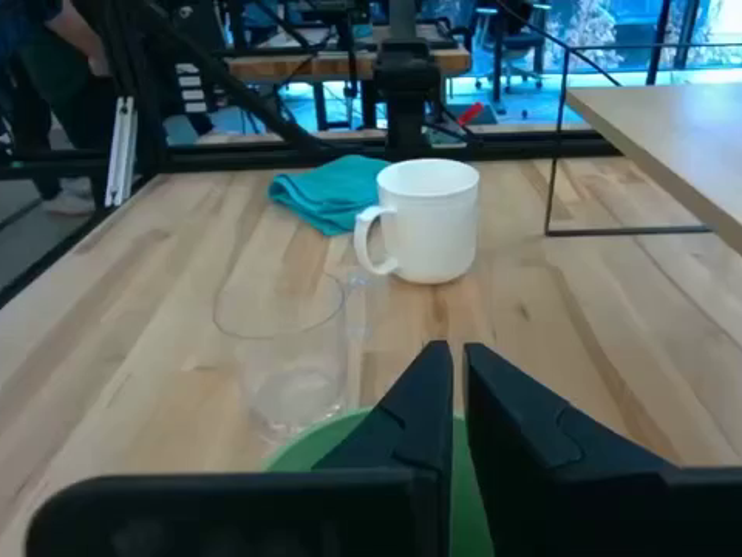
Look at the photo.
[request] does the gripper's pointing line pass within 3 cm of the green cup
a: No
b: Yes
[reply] a
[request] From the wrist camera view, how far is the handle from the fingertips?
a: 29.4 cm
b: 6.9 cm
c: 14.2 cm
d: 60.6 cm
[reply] a
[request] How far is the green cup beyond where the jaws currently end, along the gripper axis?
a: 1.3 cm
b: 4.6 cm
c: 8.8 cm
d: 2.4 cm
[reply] d
